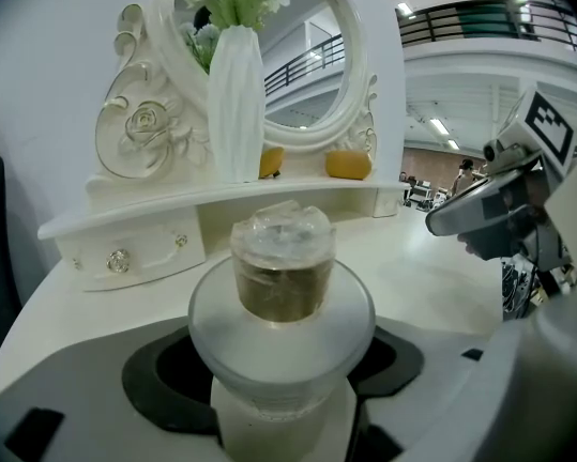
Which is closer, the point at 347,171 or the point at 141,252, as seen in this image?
the point at 141,252

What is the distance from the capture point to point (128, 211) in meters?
0.10

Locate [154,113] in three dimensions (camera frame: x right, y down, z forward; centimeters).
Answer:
(-18.3, -16.6, 15.3)

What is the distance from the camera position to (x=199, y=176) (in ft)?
0.77

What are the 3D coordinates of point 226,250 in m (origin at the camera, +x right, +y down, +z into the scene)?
(-0.086, 0.028, 0.213)

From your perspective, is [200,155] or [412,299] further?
[200,155]

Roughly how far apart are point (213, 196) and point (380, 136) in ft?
1.91

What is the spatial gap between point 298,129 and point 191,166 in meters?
0.21

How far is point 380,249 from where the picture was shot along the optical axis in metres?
0.24

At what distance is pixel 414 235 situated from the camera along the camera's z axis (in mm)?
306

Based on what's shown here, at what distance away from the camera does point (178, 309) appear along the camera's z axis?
0.12 m

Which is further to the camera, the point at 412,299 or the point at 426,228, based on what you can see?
the point at 426,228

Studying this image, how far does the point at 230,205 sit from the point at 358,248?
217 millimetres

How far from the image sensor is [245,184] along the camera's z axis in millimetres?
190

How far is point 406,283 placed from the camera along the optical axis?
171 mm

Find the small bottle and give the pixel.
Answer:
(283,272)

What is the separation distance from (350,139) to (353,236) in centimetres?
28.1

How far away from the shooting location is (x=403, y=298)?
148 mm
